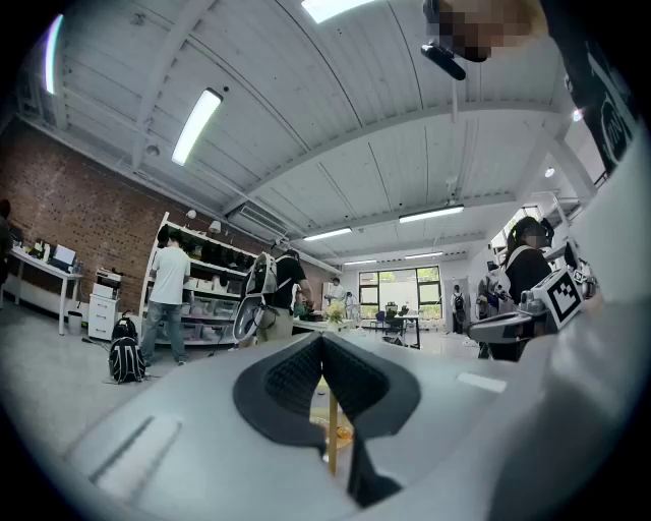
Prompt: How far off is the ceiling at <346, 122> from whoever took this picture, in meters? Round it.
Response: 1.43 m.

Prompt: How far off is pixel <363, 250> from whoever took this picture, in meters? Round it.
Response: 5.30 m.

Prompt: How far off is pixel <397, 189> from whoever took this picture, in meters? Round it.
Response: 2.45 m.

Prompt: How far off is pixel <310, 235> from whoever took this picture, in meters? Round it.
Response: 3.67 m.

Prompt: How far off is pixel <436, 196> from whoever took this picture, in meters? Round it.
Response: 2.45 m.

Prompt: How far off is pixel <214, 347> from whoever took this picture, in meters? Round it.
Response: 2.13 m.

